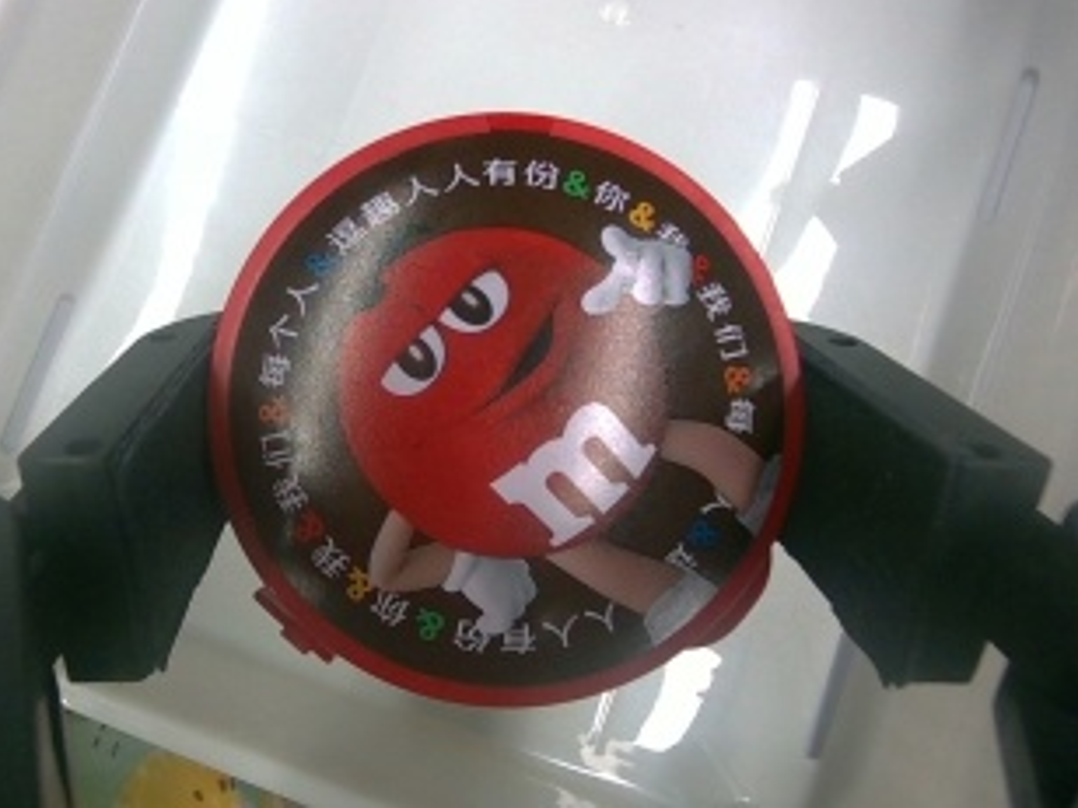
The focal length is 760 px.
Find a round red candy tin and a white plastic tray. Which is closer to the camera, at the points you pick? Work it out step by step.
Round red candy tin: pixel (505, 407), depth: about 7.3 cm
White plastic tray: pixel (922, 120), depth: about 16.2 cm
Comparison: 7.3 < 16.2
Closer to the camera: round red candy tin
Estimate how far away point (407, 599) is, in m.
0.072
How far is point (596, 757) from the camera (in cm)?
15.2
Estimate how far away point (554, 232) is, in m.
0.075
